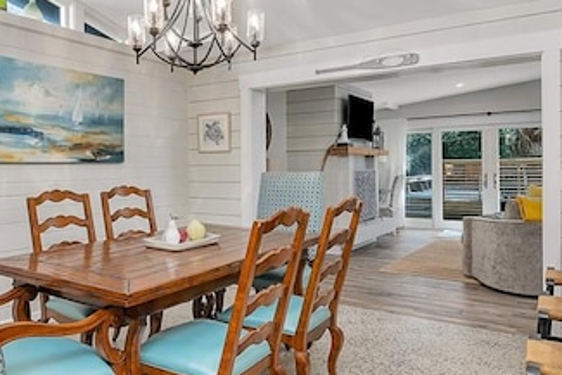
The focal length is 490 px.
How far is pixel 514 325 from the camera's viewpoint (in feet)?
12.7

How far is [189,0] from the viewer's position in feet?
9.18

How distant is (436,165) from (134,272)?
29.6 feet

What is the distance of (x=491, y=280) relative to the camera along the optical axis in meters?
5.01

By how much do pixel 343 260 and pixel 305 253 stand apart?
0.64 meters

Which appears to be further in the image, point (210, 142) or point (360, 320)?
point (210, 142)

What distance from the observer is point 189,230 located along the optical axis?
2.59m

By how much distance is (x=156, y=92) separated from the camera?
4.53 m

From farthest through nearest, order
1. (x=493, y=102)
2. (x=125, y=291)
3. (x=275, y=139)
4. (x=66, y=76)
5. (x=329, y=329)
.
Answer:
(x=493, y=102)
(x=275, y=139)
(x=66, y=76)
(x=329, y=329)
(x=125, y=291)

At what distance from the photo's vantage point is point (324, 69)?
4.33 metres

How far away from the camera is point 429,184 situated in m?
10.3

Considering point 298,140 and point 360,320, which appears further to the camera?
point 298,140

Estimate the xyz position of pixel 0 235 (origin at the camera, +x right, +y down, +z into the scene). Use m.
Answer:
(-1.98, 0.34, 3.19)

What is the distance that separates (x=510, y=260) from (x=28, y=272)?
14.2ft

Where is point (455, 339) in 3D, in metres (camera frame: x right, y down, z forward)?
(1.13, 1.02, 3.51)

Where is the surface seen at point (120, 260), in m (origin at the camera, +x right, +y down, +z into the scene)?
(-0.74, 0.33, 2.15)

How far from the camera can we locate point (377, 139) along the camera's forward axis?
950 centimetres

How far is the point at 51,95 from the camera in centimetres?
345

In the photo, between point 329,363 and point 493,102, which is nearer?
point 329,363

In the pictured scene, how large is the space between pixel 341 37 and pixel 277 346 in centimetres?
300

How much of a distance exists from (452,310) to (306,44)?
99.8 inches

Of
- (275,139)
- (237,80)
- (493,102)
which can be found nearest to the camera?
(237,80)

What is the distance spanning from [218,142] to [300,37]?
123cm
